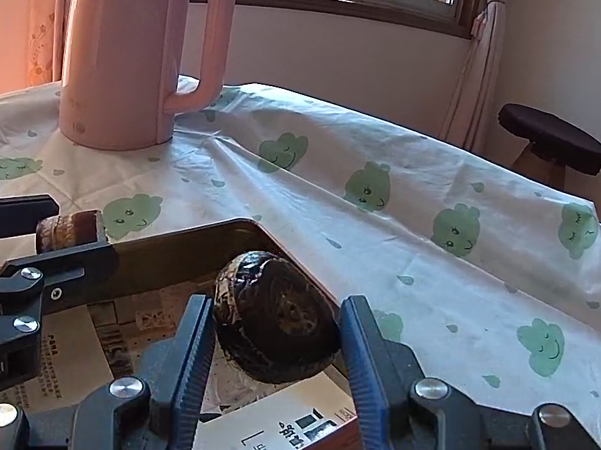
Prompt: To guard the pink jug @ x=129, y=4 against a sideways collision with the dark wrinkled fruit @ x=274, y=321, on which side of the pink jug @ x=129, y=4 should a bumper go, left or right?
A) right
B) left
Response: A

Prompt: Discarding the one that sits higher in the picture, which of the pink jug @ x=129, y=4 or the dark wrinkled fruit @ x=274, y=321 is kept?
A) the dark wrinkled fruit
B) the pink jug
Response: A

Prompt: Which of the pink jug @ x=129, y=4 or the dark wrinkled fruit @ x=274, y=321 would come nearer the other if slid rightward in the camera's view?
A) the dark wrinkled fruit
B) the pink jug
Response: B

Prompt: Suppose a leash fixed at the camera lets a toy go as far as the pink jug @ x=129, y=4 at most. Could the toy get to the dark wrinkled fruit @ x=274, y=321?
A) no
B) yes
Response: B

Prompt: Along a one-metre shelf, which could you line up more of, end to end: the pink jug @ x=129, y=4 or the dark wrinkled fruit @ x=274, y=321?
A) the pink jug
B) the dark wrinkled fruit
Response: B

Prompt: If a depth cutoff kept only the closer of the pink jug @ x=129, y=4 and the dark wrinkled fruit @ x=274, y=321, would the pink jug @ x=129, y=4 be cut out?
A) no
B) yes
Response: B

